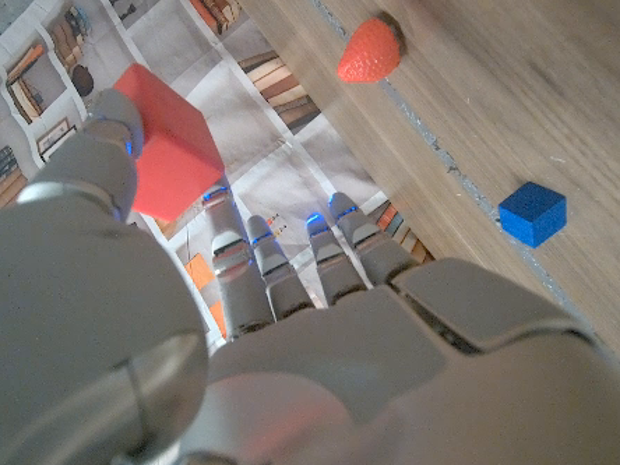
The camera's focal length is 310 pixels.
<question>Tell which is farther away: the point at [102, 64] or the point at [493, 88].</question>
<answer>point at [102, 64]</answer>
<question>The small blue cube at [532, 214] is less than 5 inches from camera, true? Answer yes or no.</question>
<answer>No</answer>
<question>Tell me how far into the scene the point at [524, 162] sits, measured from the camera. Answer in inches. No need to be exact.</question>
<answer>8</answer>
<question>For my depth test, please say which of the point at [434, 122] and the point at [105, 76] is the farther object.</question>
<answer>point at [105, 76]</answer>
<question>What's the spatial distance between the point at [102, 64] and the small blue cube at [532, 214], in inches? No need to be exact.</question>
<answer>32</answer>
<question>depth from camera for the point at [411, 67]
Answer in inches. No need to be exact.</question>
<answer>10</answer>
